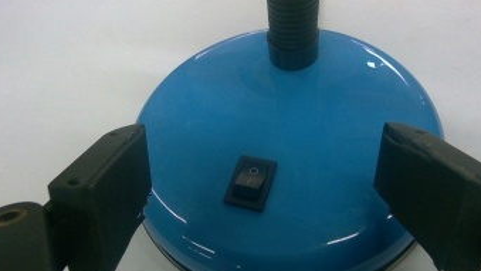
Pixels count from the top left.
The distance from the camera to the black rocker switch at (254,169) is five inches.
